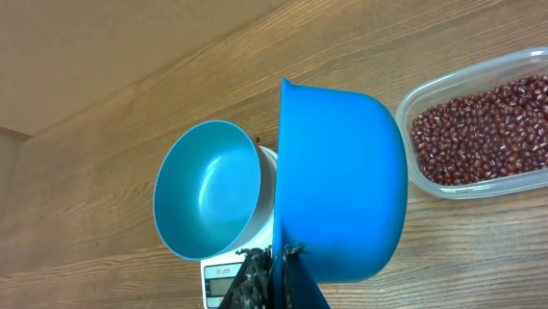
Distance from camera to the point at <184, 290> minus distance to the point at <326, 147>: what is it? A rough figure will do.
0.37m
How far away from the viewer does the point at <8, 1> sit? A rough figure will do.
0.50m
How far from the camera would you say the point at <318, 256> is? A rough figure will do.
0.10m
